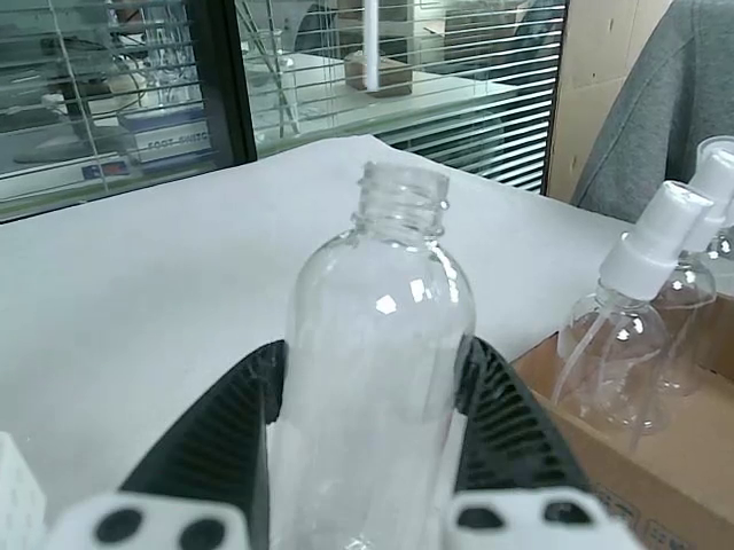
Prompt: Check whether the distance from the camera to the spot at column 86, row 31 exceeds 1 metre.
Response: no

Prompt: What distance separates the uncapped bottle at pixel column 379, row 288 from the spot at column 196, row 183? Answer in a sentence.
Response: The distance separating the uncapped bottle at pixel column 379, row 288 and the spot at column 196, row 183 is roughly 0.552 metres.

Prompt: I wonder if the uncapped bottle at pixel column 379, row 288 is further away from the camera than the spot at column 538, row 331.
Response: no

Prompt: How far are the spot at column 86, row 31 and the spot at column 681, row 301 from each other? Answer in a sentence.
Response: Going straight from the spot at column 86, row 31 to the spot at column 681, row 301 covers 0.721 metres.

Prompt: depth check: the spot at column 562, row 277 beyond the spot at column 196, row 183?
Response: no

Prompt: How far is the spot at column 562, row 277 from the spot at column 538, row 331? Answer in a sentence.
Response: As the crow flies, the spot at column 562, row 277 to the spot at column 538, row 331 is 0.083 metres.

